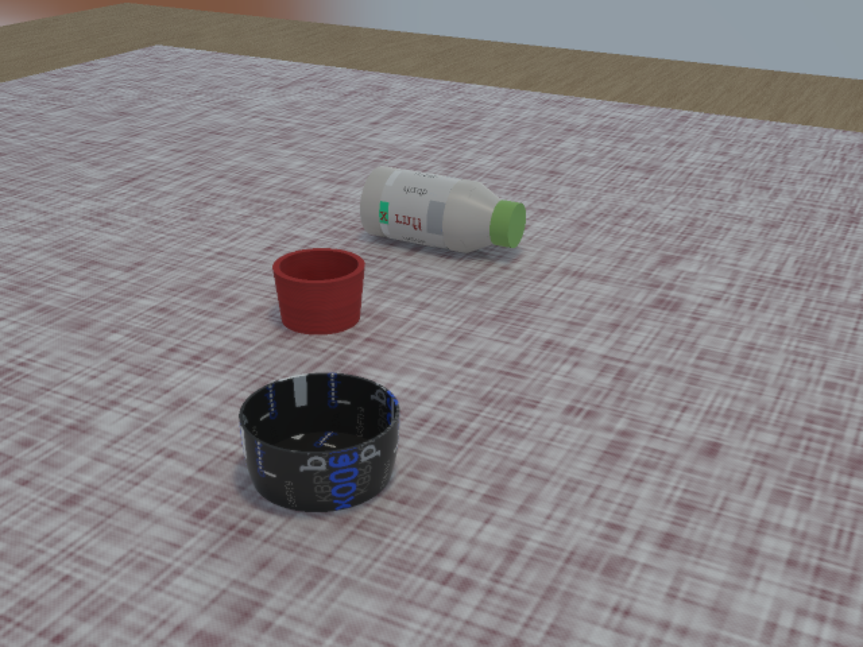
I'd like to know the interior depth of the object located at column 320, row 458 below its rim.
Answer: Approximately 2.9 centimeters.
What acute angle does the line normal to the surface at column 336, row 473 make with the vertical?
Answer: Approximately 87°.
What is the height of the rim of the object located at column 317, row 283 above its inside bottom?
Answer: Approximately 3.1 centimeters.
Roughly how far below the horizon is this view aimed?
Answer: Approximately 26°.
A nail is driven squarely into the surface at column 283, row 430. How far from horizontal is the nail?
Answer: Approximately 12°.
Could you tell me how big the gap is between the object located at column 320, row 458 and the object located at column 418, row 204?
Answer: Approximately 22.0 centimeters.
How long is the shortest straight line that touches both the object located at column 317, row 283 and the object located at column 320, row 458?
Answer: Approximately 10.0 centimeters.
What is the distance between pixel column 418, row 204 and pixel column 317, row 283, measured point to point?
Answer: Approximately 13.9 centimeters.
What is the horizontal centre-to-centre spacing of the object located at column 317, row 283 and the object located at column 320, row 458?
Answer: Approximately 16.1 centimeters.
